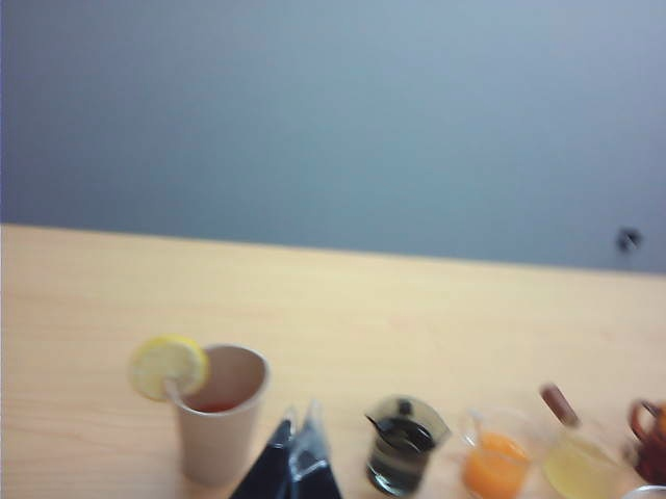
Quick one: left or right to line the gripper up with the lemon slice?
left
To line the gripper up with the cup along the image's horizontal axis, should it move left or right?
left
